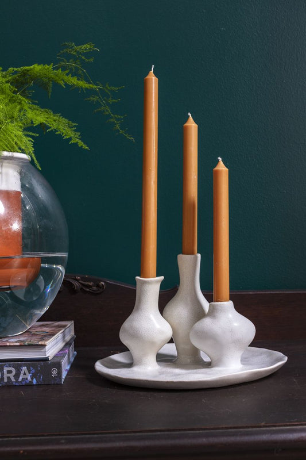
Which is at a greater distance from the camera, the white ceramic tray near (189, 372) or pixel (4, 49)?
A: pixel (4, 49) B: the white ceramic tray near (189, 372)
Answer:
A
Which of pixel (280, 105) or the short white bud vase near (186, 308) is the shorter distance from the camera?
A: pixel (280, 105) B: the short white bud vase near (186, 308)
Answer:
B
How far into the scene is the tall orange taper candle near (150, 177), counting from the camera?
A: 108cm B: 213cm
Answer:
A
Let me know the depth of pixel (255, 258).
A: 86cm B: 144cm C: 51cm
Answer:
B
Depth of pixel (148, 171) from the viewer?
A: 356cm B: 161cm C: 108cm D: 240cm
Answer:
C
